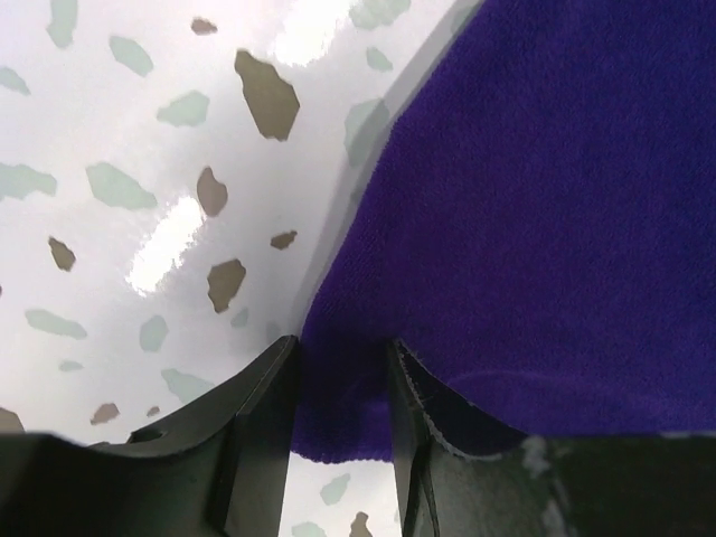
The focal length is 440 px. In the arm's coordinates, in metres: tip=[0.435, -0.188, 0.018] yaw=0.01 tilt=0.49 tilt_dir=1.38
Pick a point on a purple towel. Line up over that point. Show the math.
Purple towel: pixel (530, 241)
Going straight down, the gripper lands at: (341, 344)
Offset right in the picture ≈ 0.065 m
Offset up in the picture ≈ 0.034 m
Picture right, in the arm's axes = (cos(yaw), sin(yaw)) = (cos(0.01), sin(0.01)) = (1.000, 0.010)
Picture up, in the arm's axes = (-sin(yaw), cos(yaw)) = (-0.010, 1.000)
Move = offset right * picture right + offset up * picture up = 0.065 * (1.000, 0.010) + 0.034 * (-0.010, 1.000) = (0.065, 0.035) m
New position = tip + move = (0.435, -0.188) + (0.065, 0.035) = (0.500, -0.153) m
Length of the move = sqrt(0.065^2 + 0.035^2) = 0.074 m
Lined up before the move (within 0.02 m)? 0.074 >= 0.02, so no
